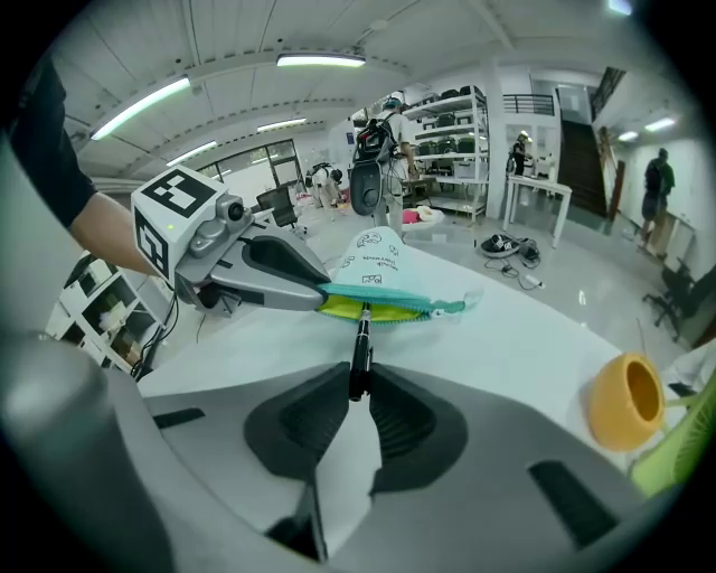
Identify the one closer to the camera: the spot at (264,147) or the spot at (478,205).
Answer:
the spot at (478,205)
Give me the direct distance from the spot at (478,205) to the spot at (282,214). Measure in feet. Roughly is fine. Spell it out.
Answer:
ten feet
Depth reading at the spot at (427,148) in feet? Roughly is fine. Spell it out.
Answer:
eight feet
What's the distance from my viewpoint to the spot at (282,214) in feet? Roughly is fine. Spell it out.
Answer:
eight feet
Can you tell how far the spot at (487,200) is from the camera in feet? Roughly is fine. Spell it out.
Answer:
seven feet
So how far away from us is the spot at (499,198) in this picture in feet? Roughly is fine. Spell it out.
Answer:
seven feet
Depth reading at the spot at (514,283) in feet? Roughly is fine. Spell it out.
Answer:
four feet
